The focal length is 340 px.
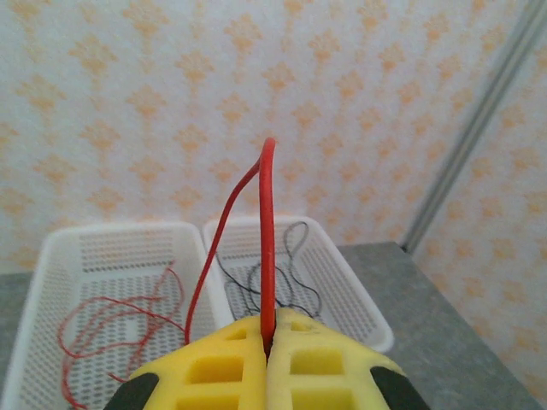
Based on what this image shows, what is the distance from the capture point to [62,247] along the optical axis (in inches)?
23.18

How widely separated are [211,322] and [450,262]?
2.130 feet

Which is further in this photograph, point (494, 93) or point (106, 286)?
point (494, 93)

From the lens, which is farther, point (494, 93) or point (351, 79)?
point (494, 93)

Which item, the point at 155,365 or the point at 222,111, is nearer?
the point at 155,365

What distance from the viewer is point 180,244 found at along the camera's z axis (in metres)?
0.678

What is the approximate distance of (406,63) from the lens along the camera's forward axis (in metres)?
0.636

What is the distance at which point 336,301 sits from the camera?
25.96 inches

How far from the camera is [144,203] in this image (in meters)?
0.637

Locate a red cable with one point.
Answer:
(267,222)

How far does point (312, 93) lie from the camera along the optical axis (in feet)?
2.014

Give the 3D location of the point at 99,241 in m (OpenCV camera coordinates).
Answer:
(-0.318, 0.067, 0.627)

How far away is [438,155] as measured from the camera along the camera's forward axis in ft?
2.657

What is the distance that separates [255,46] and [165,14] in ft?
0.460

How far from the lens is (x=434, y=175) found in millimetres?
851

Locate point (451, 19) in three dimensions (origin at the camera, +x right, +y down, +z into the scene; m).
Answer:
(0.335, -0.343, 0.612)

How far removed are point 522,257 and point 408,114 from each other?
1.245 feet

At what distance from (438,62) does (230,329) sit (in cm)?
74.1
